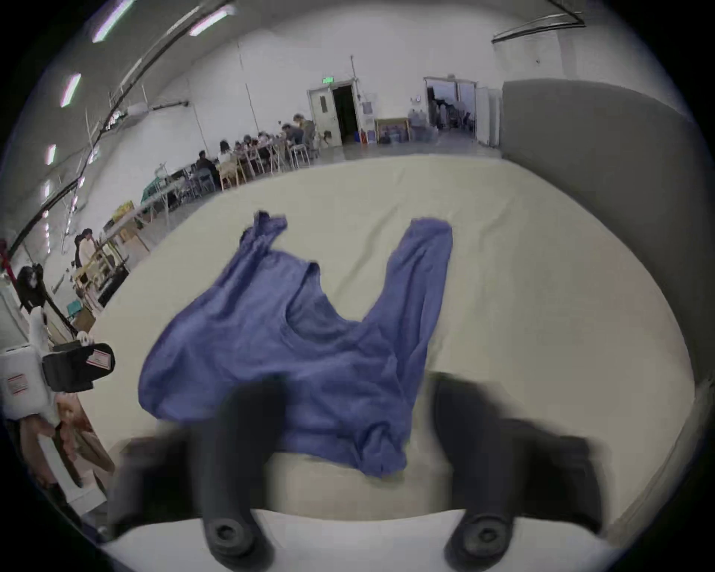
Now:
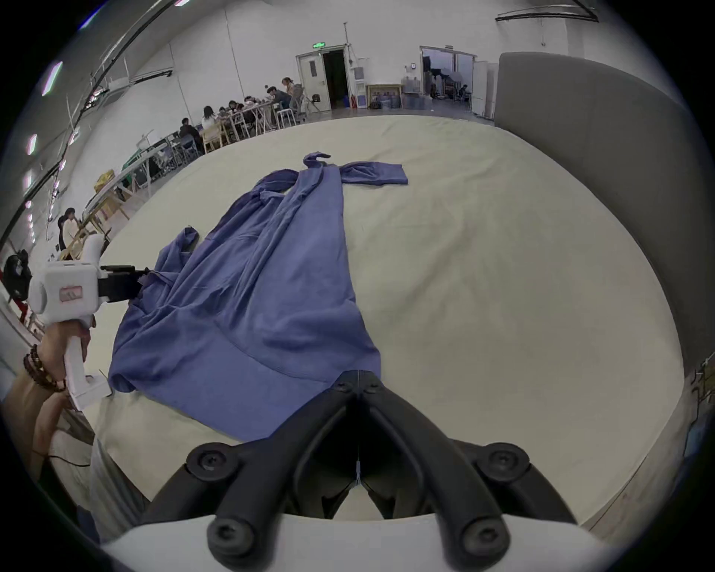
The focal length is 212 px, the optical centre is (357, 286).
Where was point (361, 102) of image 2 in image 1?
[370, 137]
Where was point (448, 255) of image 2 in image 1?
[469, 322]
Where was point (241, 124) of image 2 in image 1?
[256, 159]
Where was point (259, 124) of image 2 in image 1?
[273, 160]
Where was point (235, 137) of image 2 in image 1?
[250, 172]
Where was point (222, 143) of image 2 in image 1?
[238, 178]
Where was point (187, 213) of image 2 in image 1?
[207, 261]
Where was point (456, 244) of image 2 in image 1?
[477, 310]
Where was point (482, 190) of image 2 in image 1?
[498, 242]
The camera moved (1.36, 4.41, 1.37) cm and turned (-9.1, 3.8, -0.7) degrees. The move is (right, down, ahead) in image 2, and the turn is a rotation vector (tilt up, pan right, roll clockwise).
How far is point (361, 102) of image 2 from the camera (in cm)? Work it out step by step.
In image 1: (370, 137)
Lens distortion: too large to triangulate
Estimated depth ≈ 470.1 cm
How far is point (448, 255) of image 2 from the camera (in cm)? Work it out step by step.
In image 1: (469, 322)
Lens distortion: too large to triangulate
Estimated depth ≈ 23.1 cm
